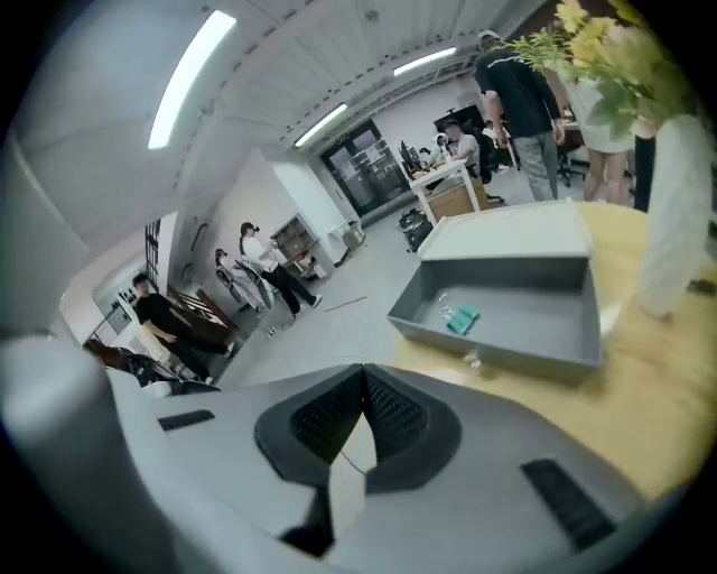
### Quick one: depth of the point at (275, 192)?
8.9 feet.

### So which is further, the point at (251, 188) or the point at (296, 149)?
The point at (296, 149).

### closest to cam between the point at (281, 233) and the point at (510, 330)?
The point at (510, 330).

### depth of the point at (426, 336)
0.6 feet.

### Next, the distance between the point at (338, 262) and the point at (275, 192).
6.1 feet.

